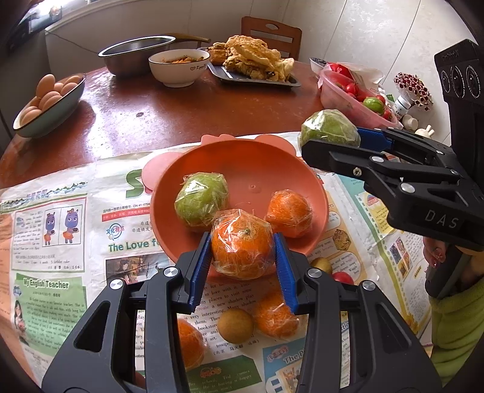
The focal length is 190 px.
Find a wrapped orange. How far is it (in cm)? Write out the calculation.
Location: (289, 212)
Edge pixels: (268, 205), (312, 223)
Apparent size = √((312 − 268)² + (223 − 205)²) = 48 px
Real size ≈ 3.9 cm
Distance from the camera = focal length × real size / apparent size = 190 × 3.9 / 48 = 15.4 cm
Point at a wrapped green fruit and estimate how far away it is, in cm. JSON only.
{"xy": [201, 202], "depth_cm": 12.5}
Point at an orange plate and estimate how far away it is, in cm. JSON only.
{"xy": [260, 172], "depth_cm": 19.7}
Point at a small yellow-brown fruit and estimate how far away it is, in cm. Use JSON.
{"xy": [235, 325], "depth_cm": 10.0}
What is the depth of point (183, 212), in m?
0.12
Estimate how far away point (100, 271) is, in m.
0.11
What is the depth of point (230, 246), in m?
0.10
